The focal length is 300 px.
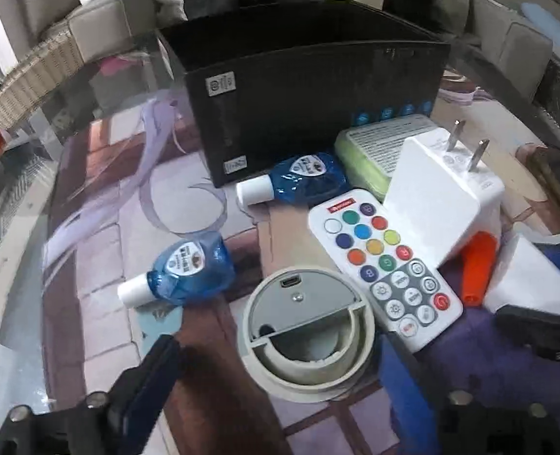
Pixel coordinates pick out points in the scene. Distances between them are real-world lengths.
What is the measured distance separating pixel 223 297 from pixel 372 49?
148 millimetres

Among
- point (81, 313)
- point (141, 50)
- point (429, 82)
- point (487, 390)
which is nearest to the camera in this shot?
point (487, 390)

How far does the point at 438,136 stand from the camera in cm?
11.2

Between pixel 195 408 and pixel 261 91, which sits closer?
pixel 195 408

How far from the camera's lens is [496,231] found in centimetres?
12.5

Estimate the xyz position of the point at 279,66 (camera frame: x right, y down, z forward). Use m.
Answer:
(0.000, -0.075, 0.125)

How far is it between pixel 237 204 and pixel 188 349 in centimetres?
8.0

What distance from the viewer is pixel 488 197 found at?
93 mm

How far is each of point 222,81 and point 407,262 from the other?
0.117m

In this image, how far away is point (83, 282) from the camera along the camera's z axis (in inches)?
5.31

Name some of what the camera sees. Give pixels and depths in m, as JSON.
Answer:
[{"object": "big white plug adapter", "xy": [445, 197], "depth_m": 0.106}, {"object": "open black box", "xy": [309, 80], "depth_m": 0.138}]

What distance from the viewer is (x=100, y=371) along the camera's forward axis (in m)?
0.108

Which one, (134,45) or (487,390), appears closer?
(487,390)

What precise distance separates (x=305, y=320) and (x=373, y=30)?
0.232 m

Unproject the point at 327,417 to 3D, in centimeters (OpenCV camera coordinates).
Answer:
(1.9, 7.3, 9.8)

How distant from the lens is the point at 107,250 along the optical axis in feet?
0.480

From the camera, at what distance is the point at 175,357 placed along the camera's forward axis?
0.101 m

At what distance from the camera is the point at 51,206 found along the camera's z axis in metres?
0.171
